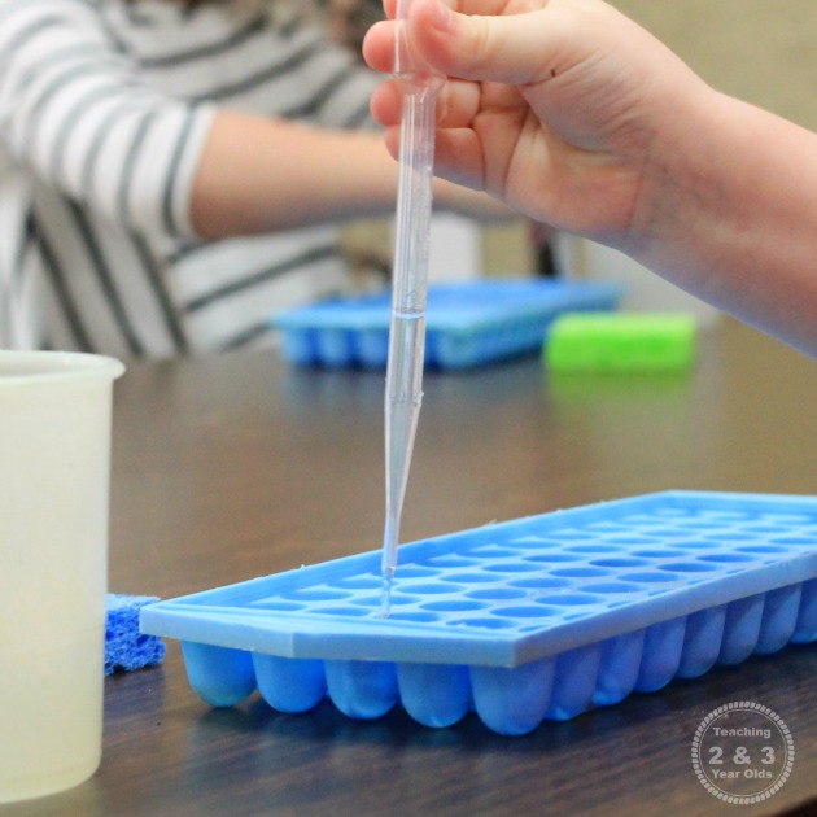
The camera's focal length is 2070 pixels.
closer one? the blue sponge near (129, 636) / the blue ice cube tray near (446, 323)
In the depth comparison of the blue sponge near (129, 636) and the blue ice cube tray near (446, 323), the closer one is the blue sponge.
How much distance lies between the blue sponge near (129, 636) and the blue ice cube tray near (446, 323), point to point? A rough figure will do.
The vector from the blue sponge near (129, 636) to the blue ice cube tray near (446, 323) has a length of 0.57 metres.
